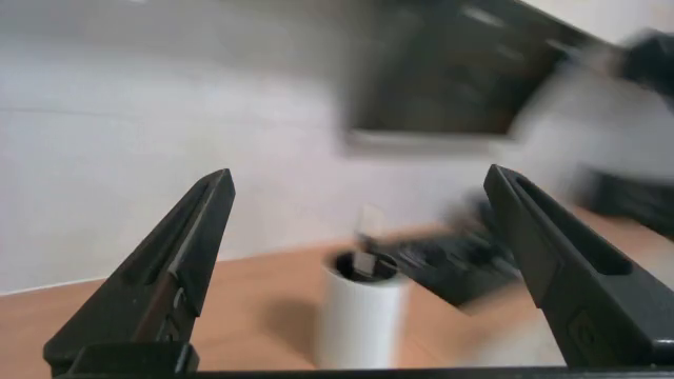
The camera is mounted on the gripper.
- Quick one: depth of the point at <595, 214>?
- 182.4 cm
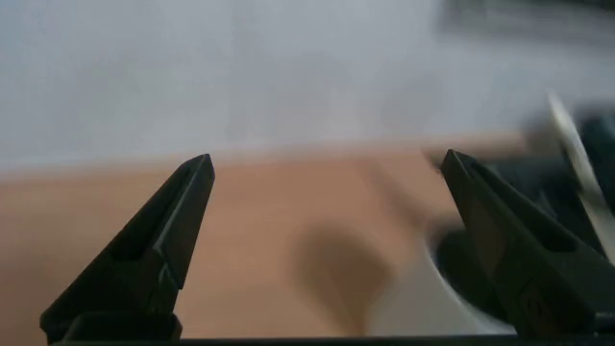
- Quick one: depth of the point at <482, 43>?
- 81.3 cm
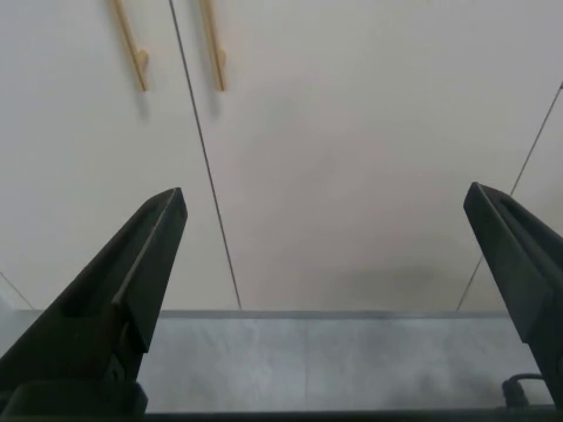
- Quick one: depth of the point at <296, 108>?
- 43.1 cm
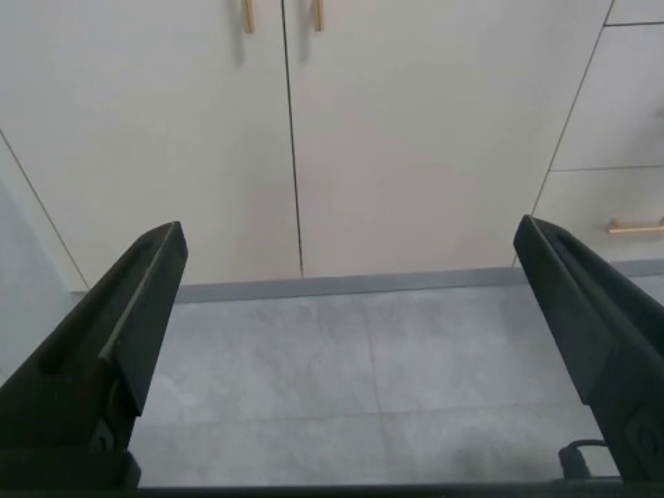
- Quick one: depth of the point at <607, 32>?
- 60.4 cm
